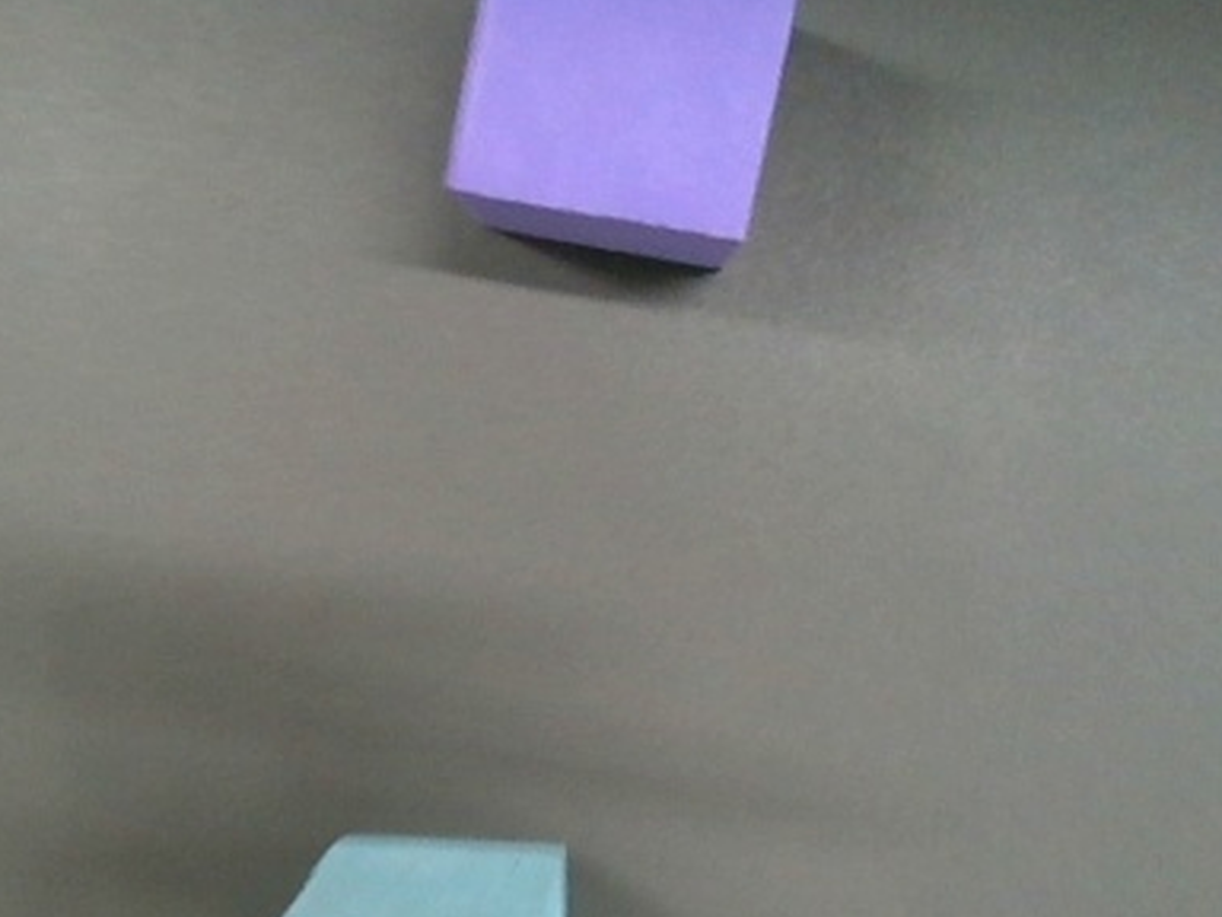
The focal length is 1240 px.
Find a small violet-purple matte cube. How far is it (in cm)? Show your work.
Position in the image: (631, 39)
Edges: (473, 45), (774, 100)
Apparent size = sqrt((774 - 473)^2 + (100 - 45)^2) = 306 px
True size: about 6.1 cm
Depth = focal length * true size / apparent size = 1240 * 6.1 / 306 = 24.7 cm
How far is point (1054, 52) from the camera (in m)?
0.284
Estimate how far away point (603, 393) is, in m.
0.310
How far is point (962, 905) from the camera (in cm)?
31.4
